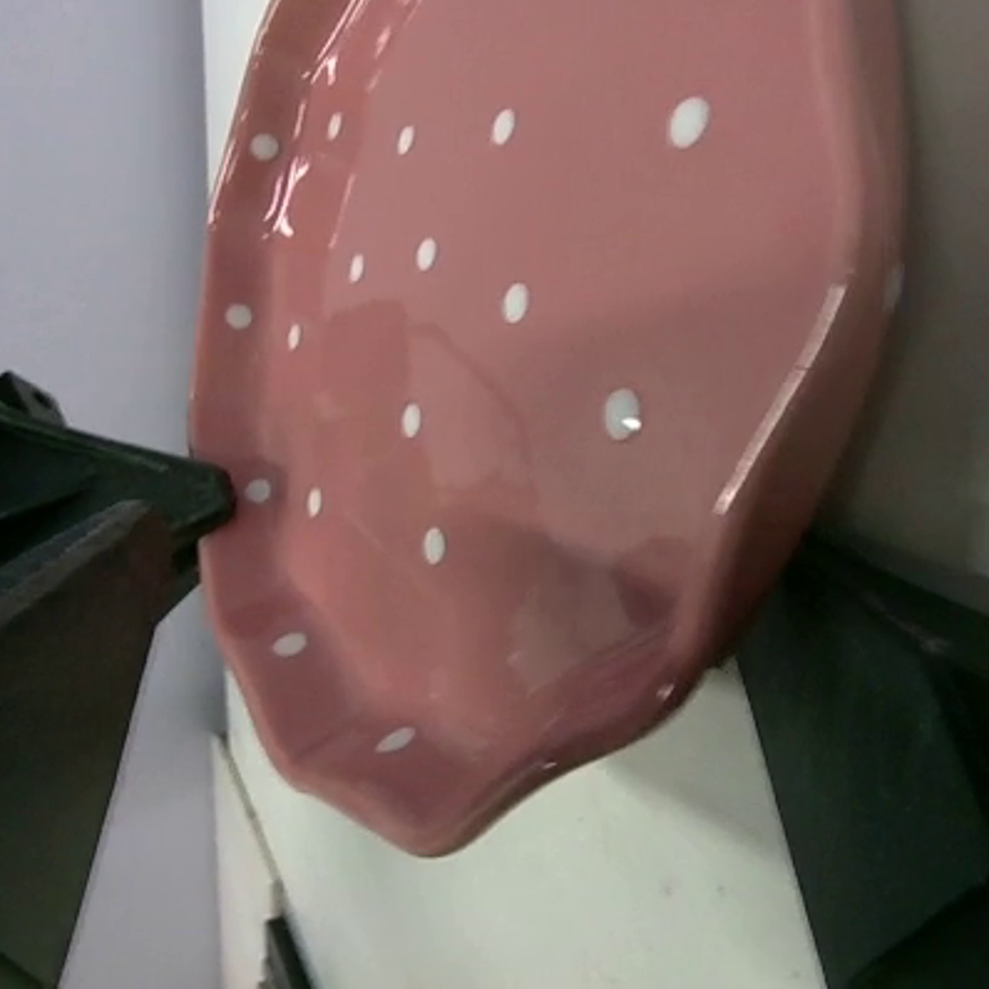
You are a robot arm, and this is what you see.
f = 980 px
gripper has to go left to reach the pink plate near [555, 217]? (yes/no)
no
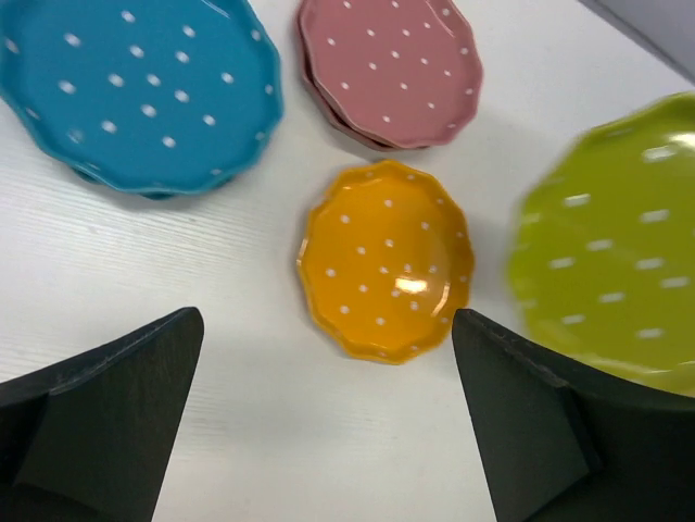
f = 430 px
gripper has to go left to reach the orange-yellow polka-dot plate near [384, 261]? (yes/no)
no
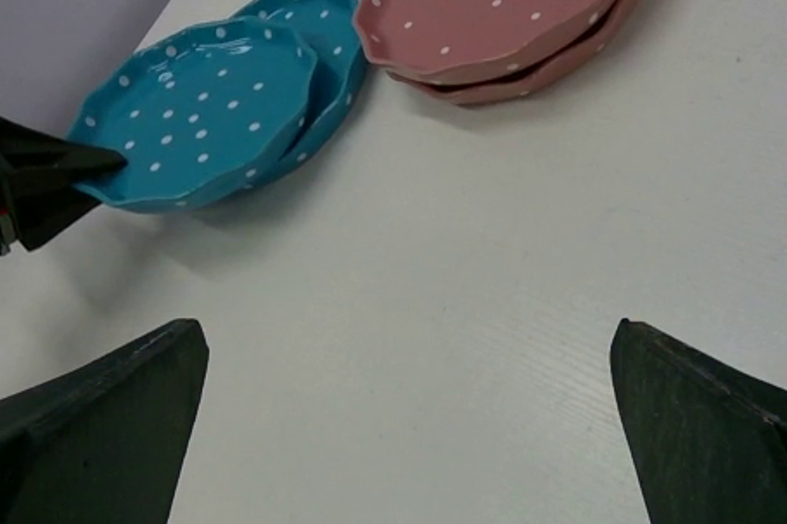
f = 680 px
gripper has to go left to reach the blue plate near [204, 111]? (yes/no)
yes
